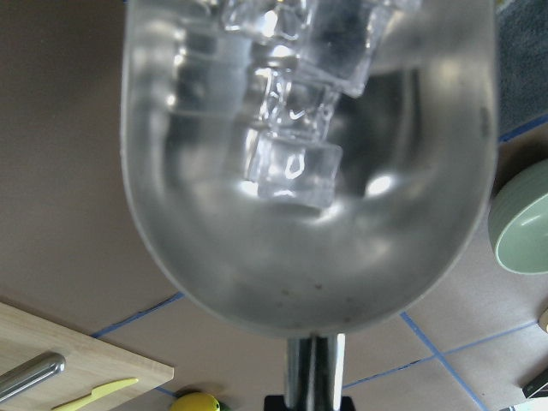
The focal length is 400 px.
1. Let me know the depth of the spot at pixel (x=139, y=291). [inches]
That's 17.6 inches.
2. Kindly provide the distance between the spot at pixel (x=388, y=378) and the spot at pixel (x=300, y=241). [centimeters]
64.8 centimeters or so.
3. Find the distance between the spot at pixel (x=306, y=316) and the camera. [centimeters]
Looks like 11.4 centimeters.
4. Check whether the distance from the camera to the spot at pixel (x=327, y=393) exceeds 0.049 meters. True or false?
True
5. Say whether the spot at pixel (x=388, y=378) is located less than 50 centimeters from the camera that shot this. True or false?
False
